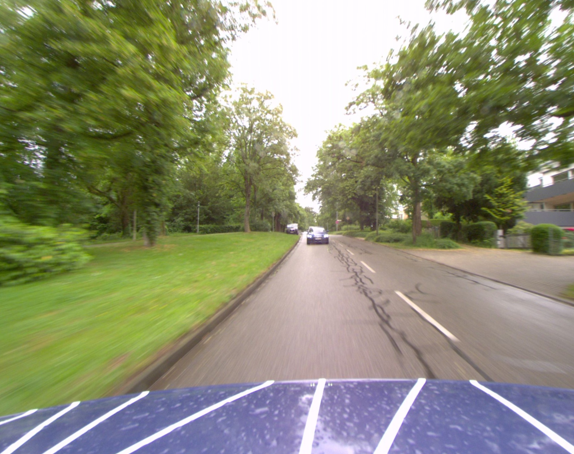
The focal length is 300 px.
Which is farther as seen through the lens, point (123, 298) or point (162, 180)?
point (162, 180)

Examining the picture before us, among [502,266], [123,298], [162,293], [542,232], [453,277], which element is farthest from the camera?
[542,232]

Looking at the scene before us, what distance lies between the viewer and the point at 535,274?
9346 millimetres

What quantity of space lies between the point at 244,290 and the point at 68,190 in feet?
23.8

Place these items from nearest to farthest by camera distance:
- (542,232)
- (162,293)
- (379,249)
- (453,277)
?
(162,293), (453,277), (542,232), (379,249)

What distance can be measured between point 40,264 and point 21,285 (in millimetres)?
550

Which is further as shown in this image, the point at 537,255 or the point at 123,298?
the point at 537,255

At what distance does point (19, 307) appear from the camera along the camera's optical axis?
6.15m

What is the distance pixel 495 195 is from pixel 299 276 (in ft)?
57.3

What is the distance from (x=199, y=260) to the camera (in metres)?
12.8

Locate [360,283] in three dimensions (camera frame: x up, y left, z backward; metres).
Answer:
(-1.67, -2.20, -8.49)

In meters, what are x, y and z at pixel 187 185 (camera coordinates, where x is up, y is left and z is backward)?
(5.58, 12.98, -41.72)

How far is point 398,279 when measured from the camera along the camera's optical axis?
29.8 ft

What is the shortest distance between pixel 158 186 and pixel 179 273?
7552mm

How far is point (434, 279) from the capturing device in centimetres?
912

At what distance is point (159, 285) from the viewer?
25.8 ft

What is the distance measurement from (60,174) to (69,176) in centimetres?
26

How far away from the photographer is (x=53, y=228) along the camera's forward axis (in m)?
11.5

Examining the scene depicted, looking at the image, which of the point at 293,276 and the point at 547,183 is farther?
the point at 547,183

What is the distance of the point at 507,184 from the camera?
19287 millimetres

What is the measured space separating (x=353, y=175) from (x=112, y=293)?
35192 millimetres

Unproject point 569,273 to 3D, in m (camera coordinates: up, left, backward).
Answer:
(-1.61, -9.90, -9.13)

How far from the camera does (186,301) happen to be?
6449 mm
